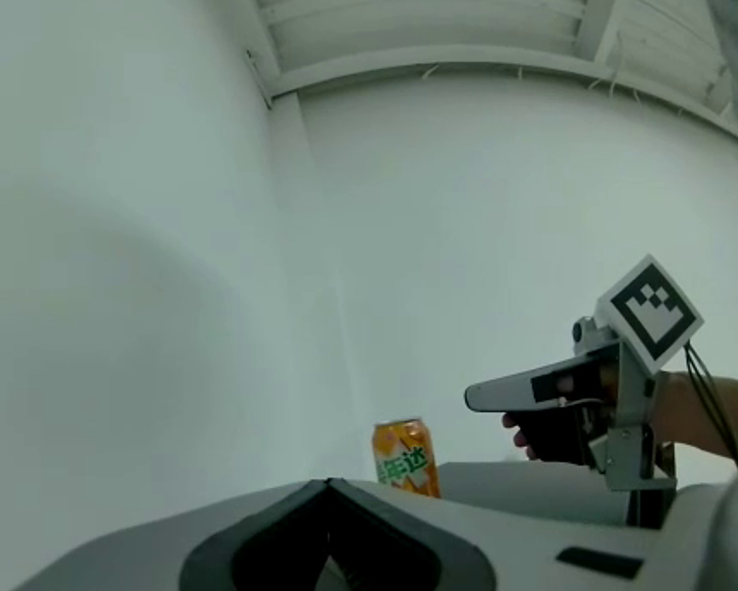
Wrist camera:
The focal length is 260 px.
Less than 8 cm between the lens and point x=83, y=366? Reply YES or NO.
NO.

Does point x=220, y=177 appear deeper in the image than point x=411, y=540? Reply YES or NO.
YES.

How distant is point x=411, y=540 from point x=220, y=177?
62.2 cm.

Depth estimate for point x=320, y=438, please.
56.4 cm.

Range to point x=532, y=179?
97.5 cm.

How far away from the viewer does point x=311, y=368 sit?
64.1 cm.

